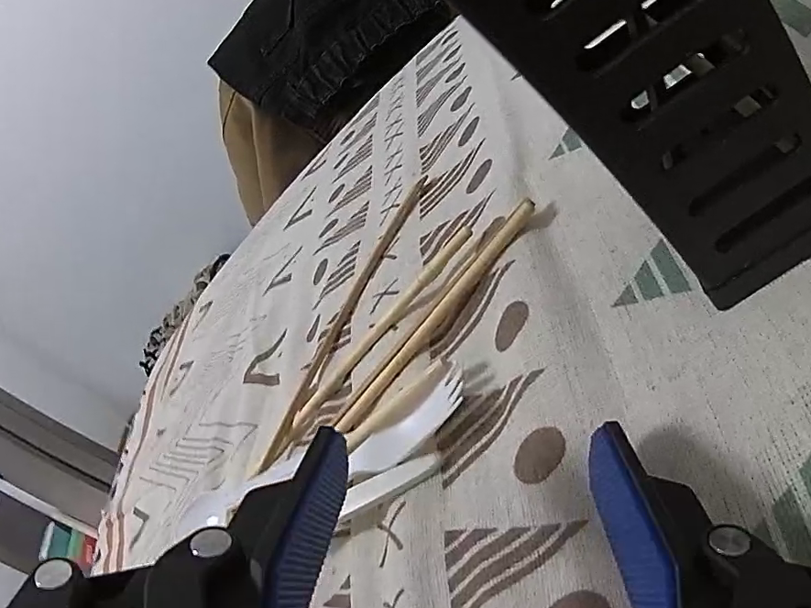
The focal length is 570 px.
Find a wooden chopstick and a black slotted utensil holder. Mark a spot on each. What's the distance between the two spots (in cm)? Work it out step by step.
Wooden chopstick: at (410, 201), depth ~ 28.7 cm
Black slotted utensil holder: at (670, 60), depth ~ 8.8 cm
Difference in the image plane ~ 6.4 cm
Depth difference = 28.7 - 8.8 = 19.9 cm
Total distance = sqrt(difference in the image plane**2 + depth difference**2) = sqrt(6.4**2 + 19.9**2) = 20.9 cm
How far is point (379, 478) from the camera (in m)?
0.187
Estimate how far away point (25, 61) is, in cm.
135.8
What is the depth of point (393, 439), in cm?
19.3
